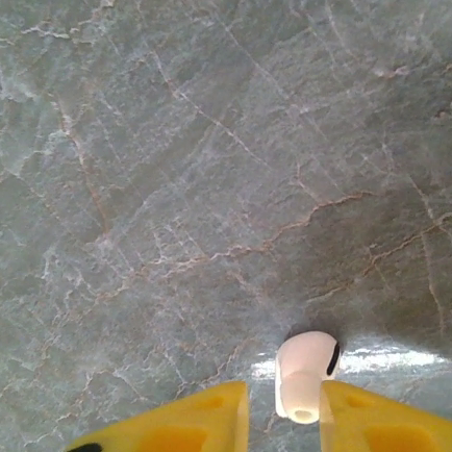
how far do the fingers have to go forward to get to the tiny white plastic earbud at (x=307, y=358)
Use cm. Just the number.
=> 1.3
